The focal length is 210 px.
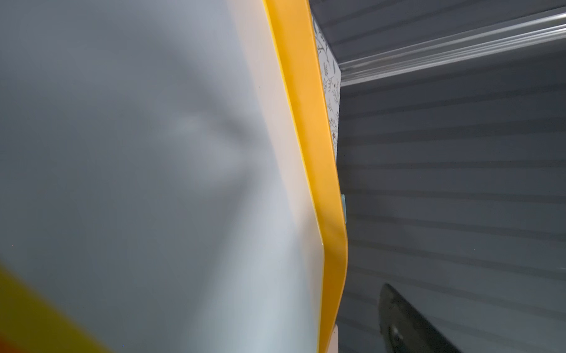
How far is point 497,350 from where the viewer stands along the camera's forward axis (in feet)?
1.135

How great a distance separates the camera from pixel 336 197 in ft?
0.811

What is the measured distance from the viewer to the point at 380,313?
9.3 cm

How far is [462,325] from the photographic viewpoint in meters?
0.373

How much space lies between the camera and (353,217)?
1.621ft

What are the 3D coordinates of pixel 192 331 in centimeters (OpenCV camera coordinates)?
(-4.5, 7.3, 10.5)

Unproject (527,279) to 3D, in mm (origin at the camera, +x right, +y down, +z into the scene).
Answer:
(402, 159, 337)

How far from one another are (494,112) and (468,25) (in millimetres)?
158

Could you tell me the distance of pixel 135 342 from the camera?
84 millimetres

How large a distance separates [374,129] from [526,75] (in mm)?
262

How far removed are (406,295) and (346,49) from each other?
20.04 inches

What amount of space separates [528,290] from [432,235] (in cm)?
14.5

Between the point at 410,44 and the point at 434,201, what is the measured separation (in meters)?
0.312

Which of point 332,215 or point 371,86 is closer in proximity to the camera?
point 332,215

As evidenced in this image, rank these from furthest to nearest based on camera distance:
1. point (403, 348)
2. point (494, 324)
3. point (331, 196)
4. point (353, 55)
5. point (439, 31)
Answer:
1. point (353, 55)
2. point (439, 31)
3. point (494, 324)
4. point (331, 196)
5. point (403, 348)

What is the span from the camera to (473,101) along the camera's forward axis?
404mm

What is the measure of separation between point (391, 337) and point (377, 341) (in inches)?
18.86

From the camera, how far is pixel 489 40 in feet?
1.268

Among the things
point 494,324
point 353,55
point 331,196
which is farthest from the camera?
point 353,55

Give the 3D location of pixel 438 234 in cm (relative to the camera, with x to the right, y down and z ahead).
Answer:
(30.5, 10.7, 40.6)

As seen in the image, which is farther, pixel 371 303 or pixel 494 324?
pixel 371 303

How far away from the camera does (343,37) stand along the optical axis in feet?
1.432
